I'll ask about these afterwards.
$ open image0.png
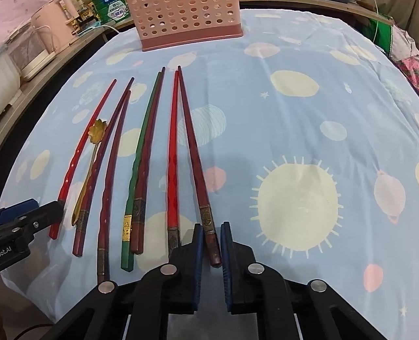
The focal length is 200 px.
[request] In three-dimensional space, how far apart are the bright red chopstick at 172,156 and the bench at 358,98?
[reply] 20.0 centimeters
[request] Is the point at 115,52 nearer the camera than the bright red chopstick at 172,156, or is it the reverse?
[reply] The bright red chopstick at 172,156
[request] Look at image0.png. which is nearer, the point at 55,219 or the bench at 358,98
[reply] The point at 55,219
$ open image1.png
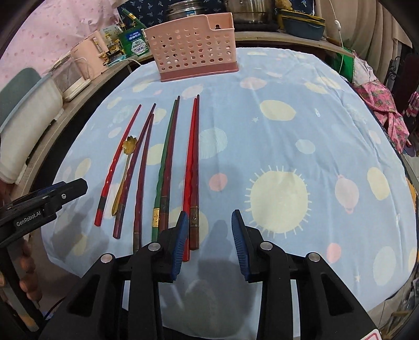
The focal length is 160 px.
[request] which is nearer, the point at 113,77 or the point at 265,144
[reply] The point at 265,144
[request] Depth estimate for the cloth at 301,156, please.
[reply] 15.7 centimeters
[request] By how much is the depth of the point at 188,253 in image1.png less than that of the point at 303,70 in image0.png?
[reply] 6.9 centimeters
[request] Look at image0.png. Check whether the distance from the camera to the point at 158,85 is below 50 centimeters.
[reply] Yes
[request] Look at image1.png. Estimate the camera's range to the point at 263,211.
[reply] 13.8 centimeters
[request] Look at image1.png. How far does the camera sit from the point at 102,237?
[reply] 14.8 centimeters
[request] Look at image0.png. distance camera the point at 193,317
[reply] 9.5 centimeters
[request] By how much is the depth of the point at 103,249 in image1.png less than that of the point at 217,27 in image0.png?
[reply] 13.6 centimeters
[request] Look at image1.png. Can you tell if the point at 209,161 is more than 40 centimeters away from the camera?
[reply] No
